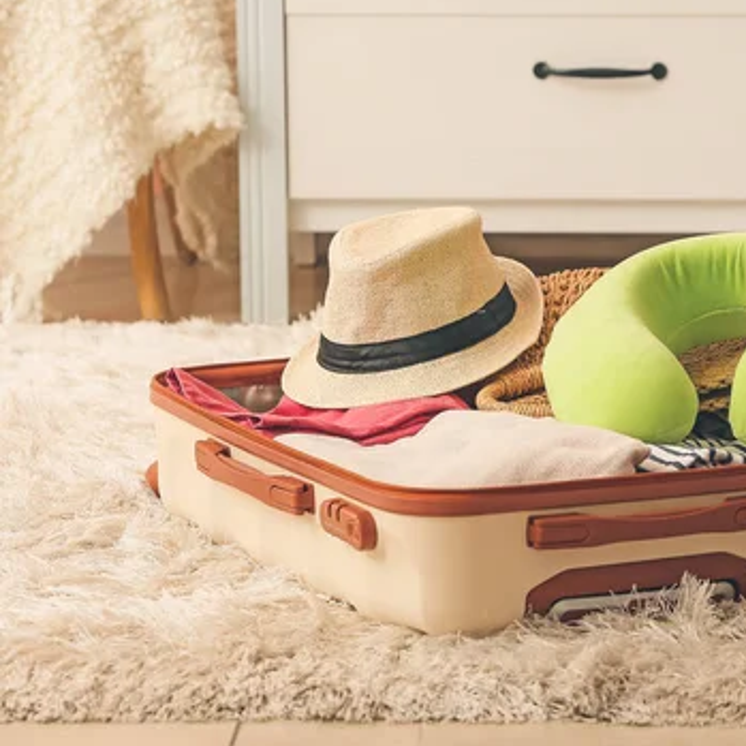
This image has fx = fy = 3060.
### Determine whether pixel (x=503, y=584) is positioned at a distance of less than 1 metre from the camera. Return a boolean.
false

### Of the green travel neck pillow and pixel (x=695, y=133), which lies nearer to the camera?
green travel neck pillow

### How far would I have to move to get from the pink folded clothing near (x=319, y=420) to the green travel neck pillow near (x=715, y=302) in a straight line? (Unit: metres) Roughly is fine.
0.3

